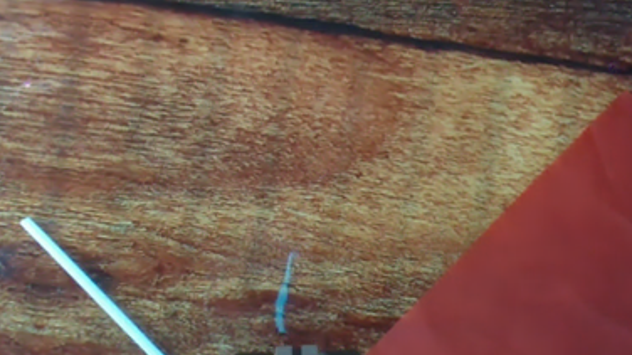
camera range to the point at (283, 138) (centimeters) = 42.8
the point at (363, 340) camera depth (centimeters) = 43.0
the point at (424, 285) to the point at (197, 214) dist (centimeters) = 13.4
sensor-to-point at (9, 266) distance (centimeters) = 43.2
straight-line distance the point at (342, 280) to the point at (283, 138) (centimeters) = 8.6
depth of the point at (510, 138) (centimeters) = 42.6
